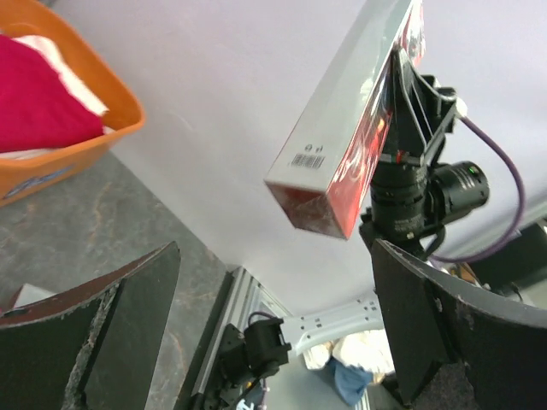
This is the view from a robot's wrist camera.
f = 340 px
Depth-wise, of point (239,241) and point (364,61), the nearer is point (364,61).
Looking at point (160,360) and point (232,225), the one further back is point (232,225).
The camera is separated from point (340,81) by 21.5cm.
The depth of point (148,163) is 80.6cm.
The z-distance from the camera to point (291,238) is 87.0cm.
The straight-line distance between point (160,360) and point (340,81) is 52.5cm.
